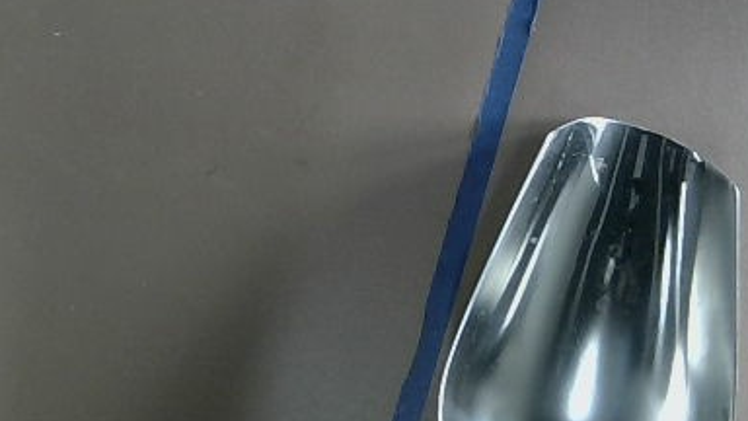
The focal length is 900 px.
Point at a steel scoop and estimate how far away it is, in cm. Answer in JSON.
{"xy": [598, 340], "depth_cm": 30.4}
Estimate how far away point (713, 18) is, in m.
0.331
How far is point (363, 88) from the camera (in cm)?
32.5
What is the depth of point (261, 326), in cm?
32.7
